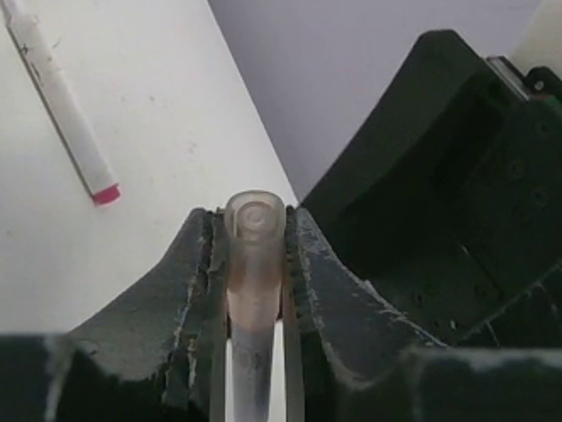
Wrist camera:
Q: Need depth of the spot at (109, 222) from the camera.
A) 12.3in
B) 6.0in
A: A)
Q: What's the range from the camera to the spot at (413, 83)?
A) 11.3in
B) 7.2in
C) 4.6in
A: B)
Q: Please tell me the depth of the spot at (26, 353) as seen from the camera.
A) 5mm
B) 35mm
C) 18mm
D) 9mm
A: B)
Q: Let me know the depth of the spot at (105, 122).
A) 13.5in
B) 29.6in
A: A)
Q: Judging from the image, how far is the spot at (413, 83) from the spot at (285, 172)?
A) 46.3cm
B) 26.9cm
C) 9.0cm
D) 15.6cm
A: A)
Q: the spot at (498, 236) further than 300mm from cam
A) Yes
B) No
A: B)
